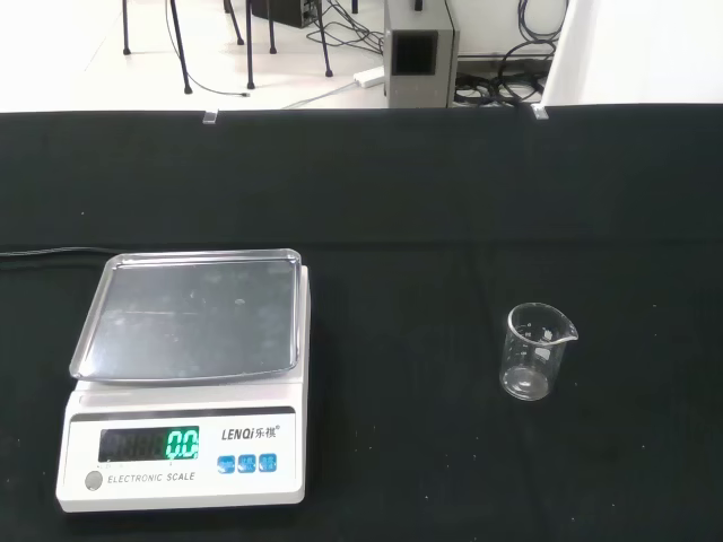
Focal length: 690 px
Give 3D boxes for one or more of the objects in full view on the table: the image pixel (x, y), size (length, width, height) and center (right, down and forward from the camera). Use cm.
- white electronic scale: [191, 369]; [23.1, 19.0, 7.5]; [-14.2, 8.9, 60.8] cm
- clear glass beaker: [538, 334]; [5.7, 5.3, 8.1]; [15.7, 7.5, 62.5] cm

